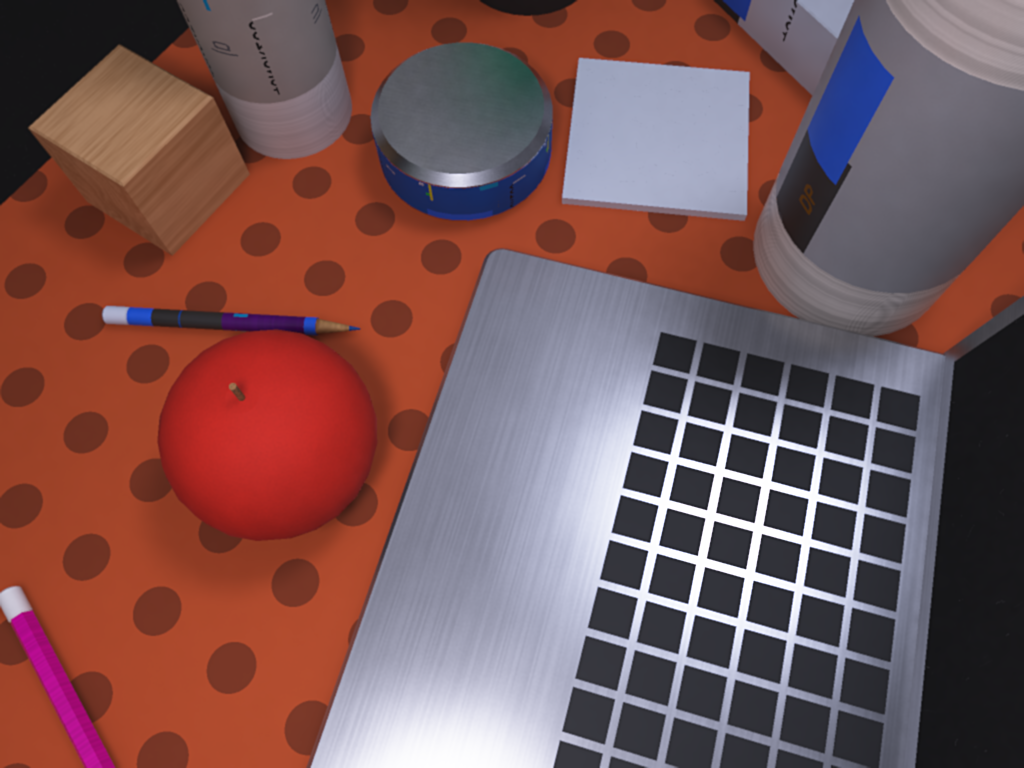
Operator: How far does the camera sit from the pen at <219, 320>?
Robot: 38.4 cm
Operator: Along the viewing direction, how far away is the block at <143, 148>?
Robot: 36.2 cm
Operator: depth of the tile at <659, 139>
Robot: 42.4 cm
Operator: What is the Euclidean distance between the pen at <219, 320> and the tile at <659, 139>?
Robot: 22.8 cm
Operator: Need depth of the spot at pixel <423, 106> from the camera.
Robot: 39.6 cm
